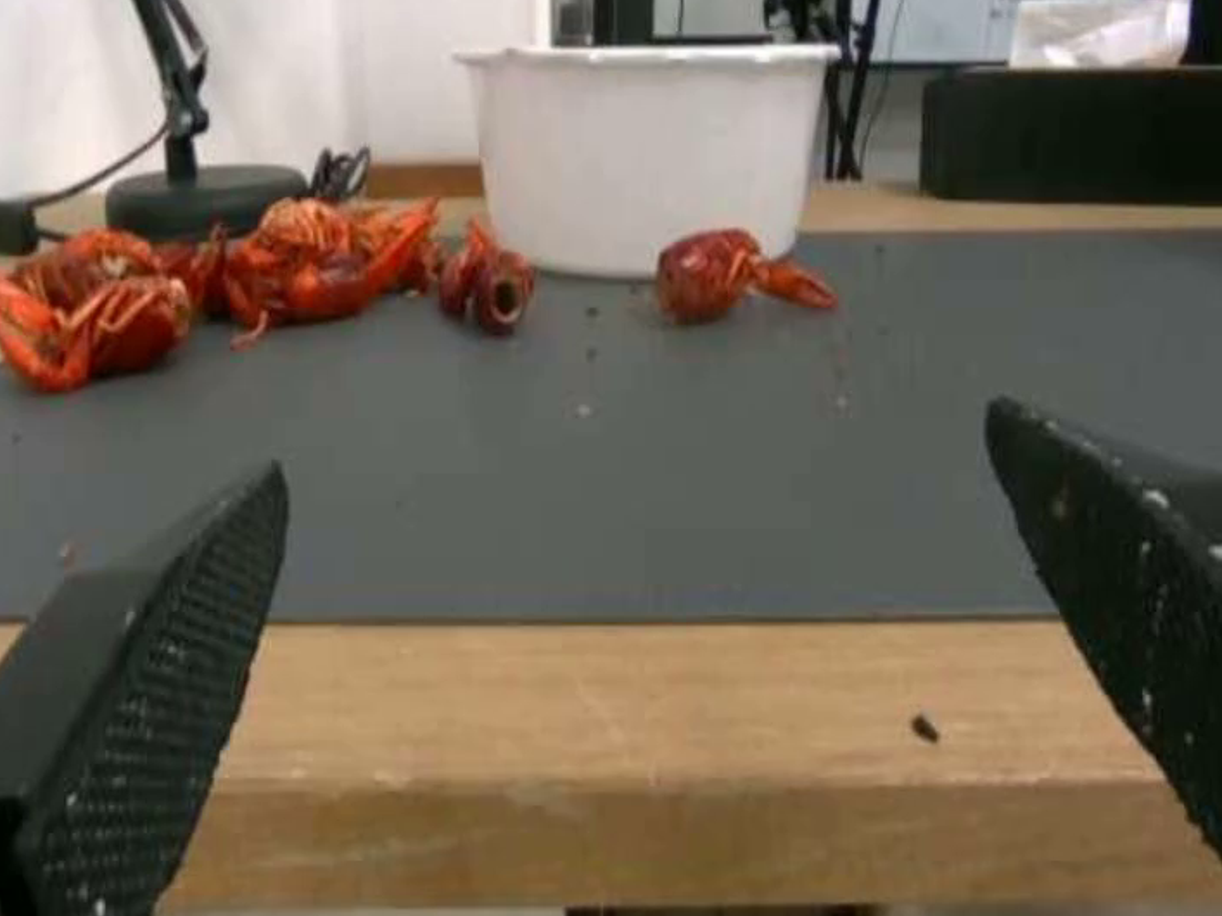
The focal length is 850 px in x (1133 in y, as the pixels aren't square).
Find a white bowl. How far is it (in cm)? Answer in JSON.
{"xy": [616, 149], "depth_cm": 42.6}
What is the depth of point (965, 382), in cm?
31.6
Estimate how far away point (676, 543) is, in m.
0.221
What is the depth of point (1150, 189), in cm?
64.2
